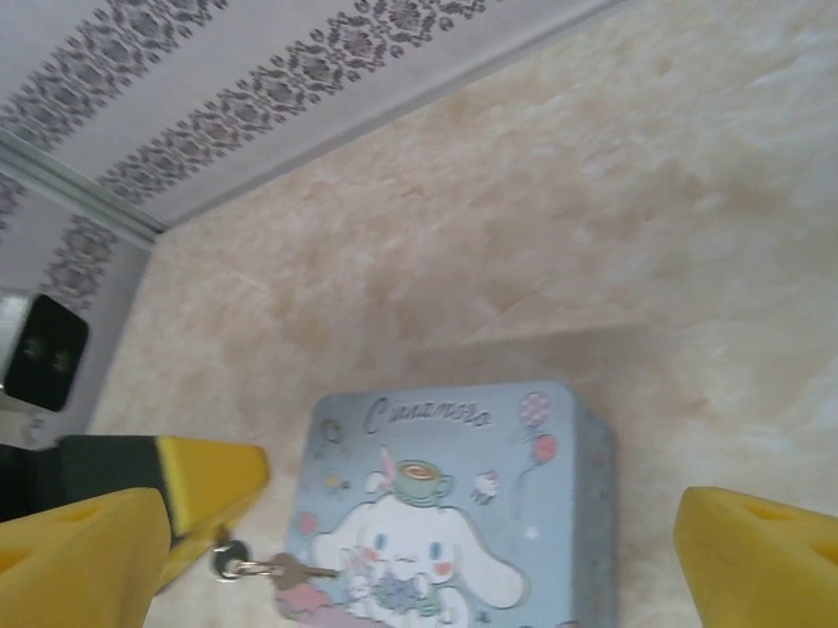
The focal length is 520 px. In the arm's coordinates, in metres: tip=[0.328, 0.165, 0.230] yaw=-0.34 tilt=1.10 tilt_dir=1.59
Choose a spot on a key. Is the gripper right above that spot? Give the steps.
Key: at (290, 575)
Where the gripper would land: (677, 581)
Error right in the picture ≈ -0.190 m
Error up in the picture ≈ 0.007 m
Picture right, in the arm's axes = (cos(yaw), sin(yaw)) = (cos(-0.34), sin(-0.34)) = (0.943, -0.333)
Picture up, in the arm's axes = (-sin(yaw), cos(yaw)) = (0.333, 0.943)
Move = error right * picture right + error up * picture up = -0.190 * (0.943, -0.333) + 0.007 * (0.333, 0.943) = (-0.177, 0.070) m
Goal = tip + move = (0.328, 0.165) + (-0.177, 0.070) = (0.151, 0.235) m
Length of the move = sqrt((-0.177)^2 + 0.070^2) = 0.190 m
Lined up (within 0.02 m)? 0.190 >= 0.02, so no
